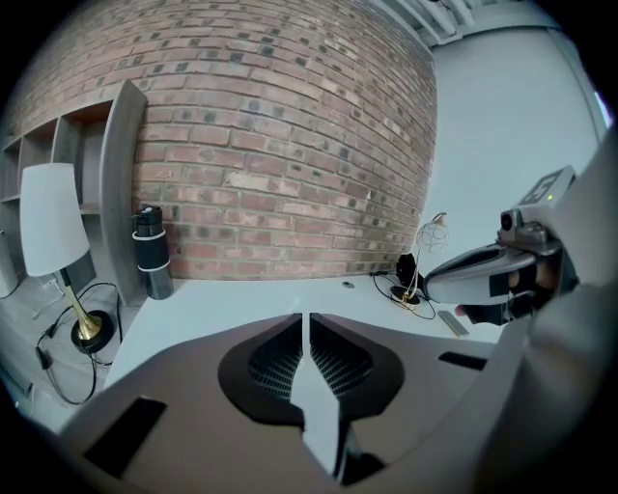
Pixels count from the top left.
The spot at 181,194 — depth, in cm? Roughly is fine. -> 33
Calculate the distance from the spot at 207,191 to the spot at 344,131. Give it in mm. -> 509
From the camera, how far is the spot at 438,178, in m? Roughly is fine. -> 0.71
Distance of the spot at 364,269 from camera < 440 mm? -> No
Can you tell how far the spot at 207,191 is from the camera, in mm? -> 362
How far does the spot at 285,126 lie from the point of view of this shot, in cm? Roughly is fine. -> 38
